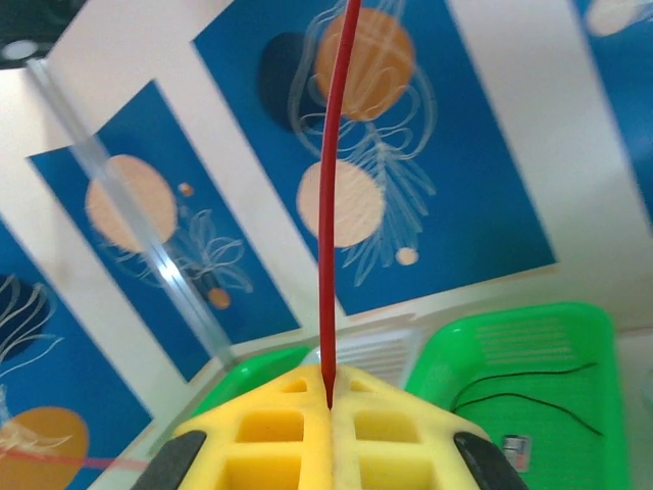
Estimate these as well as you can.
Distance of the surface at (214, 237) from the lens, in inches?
36.1 in

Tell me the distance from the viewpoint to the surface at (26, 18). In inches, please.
124.6 in

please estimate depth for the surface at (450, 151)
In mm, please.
626 mm

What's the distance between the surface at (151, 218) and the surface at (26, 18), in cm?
340.4 cm

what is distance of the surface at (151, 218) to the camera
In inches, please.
38.4 in

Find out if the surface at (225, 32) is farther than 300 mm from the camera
yes

